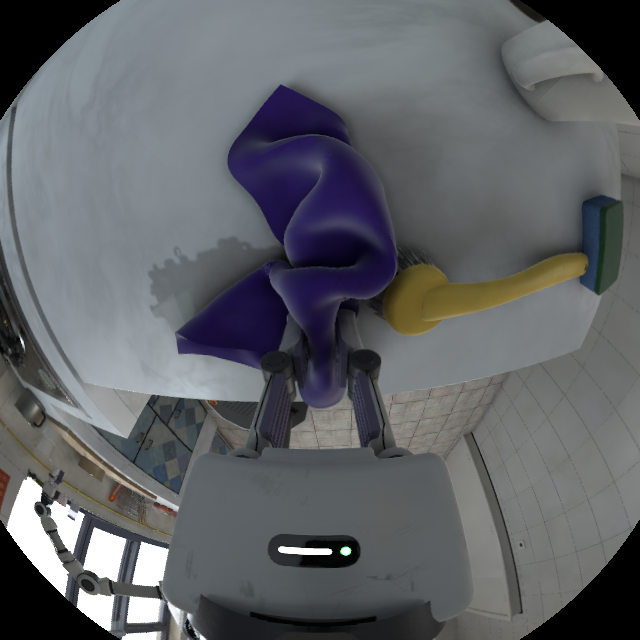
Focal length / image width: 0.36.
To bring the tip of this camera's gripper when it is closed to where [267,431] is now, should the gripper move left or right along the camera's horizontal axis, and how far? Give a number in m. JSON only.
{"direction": "left", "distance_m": 0.019}

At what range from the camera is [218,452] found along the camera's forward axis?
152.9 centimetres

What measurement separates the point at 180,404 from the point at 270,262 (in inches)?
58.75

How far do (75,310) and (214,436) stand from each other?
5.804 feet

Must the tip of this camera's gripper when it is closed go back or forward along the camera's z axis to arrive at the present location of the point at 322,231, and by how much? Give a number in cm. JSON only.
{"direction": "back", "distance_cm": 4.0}

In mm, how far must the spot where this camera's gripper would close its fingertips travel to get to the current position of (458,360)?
135

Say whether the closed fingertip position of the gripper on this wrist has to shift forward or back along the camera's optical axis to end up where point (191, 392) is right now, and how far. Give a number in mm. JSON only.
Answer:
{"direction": "forward", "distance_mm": 69}

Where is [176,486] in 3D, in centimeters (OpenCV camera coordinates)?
(-87.2, 101.2, 92.1)

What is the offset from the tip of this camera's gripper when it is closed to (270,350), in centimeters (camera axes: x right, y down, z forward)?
(-3.3, 0.8, 0.9)

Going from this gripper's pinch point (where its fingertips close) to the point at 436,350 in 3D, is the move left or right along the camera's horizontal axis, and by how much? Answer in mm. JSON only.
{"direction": "right", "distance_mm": 96}

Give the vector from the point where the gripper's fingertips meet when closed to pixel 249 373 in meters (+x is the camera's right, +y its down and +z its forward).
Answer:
(-0.062, 0.035, 0.050)

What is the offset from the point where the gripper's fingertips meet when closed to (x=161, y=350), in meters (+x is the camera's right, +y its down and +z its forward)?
(-0.149, 0.017, 0.040)

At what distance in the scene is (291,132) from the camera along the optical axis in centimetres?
9.1

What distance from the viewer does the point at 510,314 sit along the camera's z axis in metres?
0.152

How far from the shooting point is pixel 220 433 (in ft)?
5.343

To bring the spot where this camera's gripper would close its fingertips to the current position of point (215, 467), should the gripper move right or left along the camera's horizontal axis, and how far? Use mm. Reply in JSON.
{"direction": "left", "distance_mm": 28}

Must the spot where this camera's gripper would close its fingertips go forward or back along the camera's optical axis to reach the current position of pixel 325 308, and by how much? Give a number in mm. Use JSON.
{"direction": "back", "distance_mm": 30}

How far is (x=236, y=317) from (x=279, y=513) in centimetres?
11.4

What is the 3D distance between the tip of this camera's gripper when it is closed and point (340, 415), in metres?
1.487

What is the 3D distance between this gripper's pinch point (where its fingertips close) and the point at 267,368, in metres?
0.047
